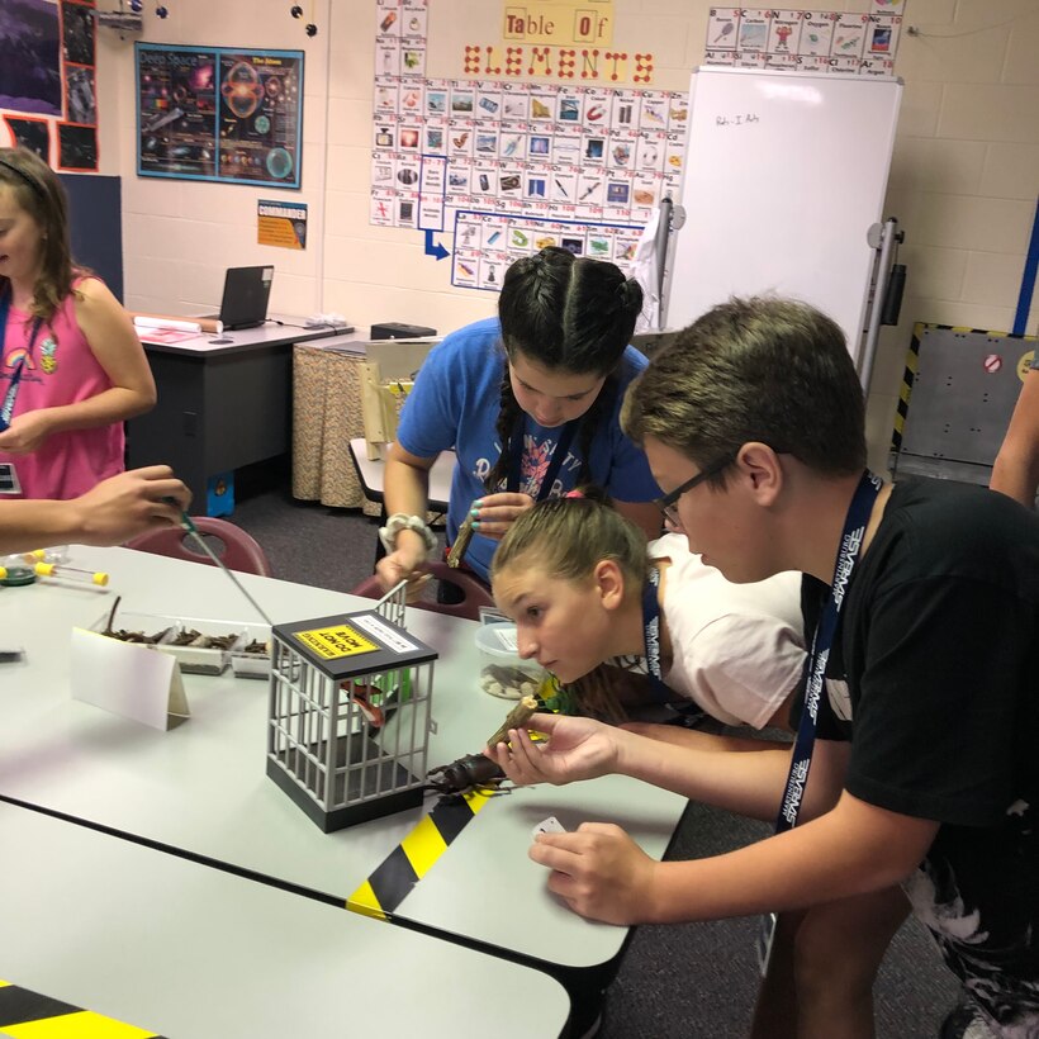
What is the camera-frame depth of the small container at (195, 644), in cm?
145.0
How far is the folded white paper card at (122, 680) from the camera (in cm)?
129.1
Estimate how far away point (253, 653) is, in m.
1.452
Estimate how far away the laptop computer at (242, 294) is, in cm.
446.5
